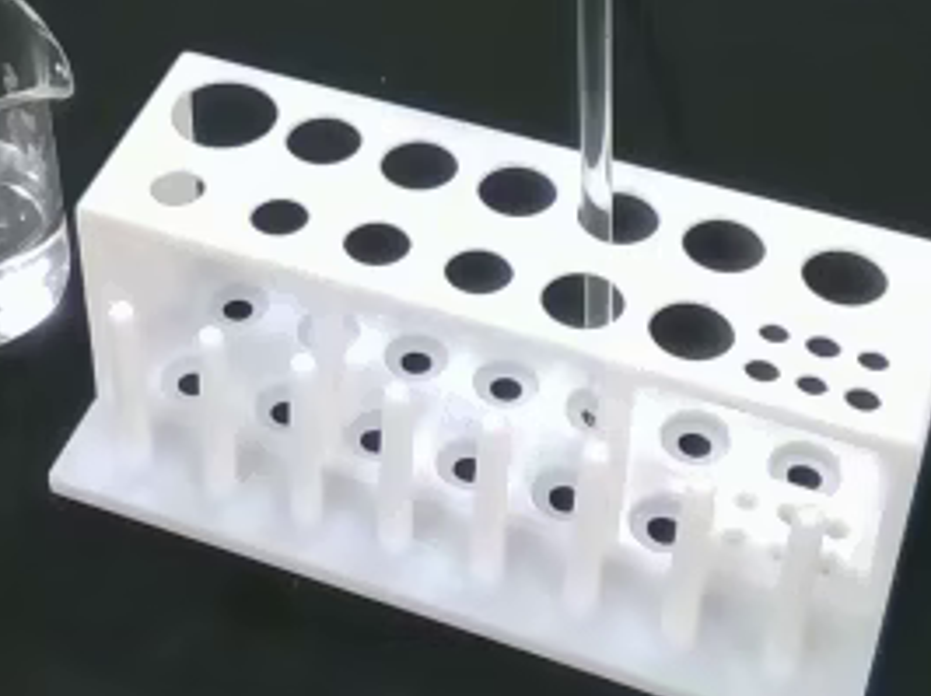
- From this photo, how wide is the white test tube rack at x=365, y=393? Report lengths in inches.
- 5.2 inches.
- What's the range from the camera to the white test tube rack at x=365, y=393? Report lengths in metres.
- 0.599 metres.
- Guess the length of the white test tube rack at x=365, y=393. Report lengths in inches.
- 8.9 inches.
